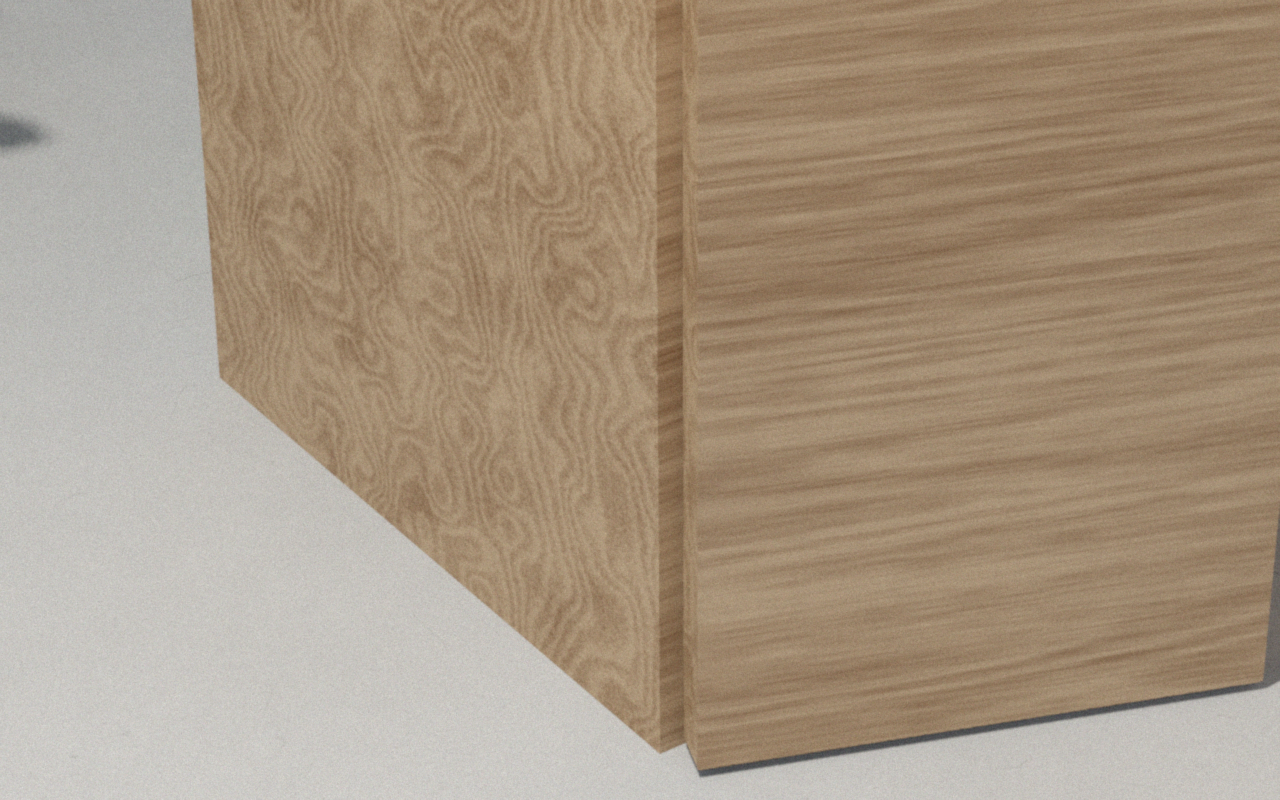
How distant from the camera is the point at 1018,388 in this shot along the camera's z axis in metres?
0.92

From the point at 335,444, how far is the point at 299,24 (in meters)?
0.13

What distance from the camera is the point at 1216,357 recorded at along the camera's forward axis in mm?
933

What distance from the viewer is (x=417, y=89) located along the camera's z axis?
0.97 meters

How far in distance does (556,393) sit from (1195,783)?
0.18 meters

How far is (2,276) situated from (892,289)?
372mm

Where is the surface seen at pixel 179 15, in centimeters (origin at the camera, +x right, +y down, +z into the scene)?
(-15.7, -13.1, 132.6)

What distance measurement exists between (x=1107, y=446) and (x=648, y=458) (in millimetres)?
111

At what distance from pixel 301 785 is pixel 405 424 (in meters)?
0.12

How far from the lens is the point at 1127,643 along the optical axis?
0.97 m

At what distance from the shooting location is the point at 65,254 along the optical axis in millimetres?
1186

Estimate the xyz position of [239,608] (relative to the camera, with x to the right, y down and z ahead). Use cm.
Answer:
(-10.5, 5.5, 102.5)

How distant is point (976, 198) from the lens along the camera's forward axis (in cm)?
89.3

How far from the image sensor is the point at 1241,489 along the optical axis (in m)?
0.95

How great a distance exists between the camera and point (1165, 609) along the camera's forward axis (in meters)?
0.97

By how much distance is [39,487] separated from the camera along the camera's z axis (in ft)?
3.53

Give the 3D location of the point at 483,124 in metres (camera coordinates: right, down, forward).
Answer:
(-0.038, -0.067, 0.944)

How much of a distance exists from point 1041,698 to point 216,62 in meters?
0.29
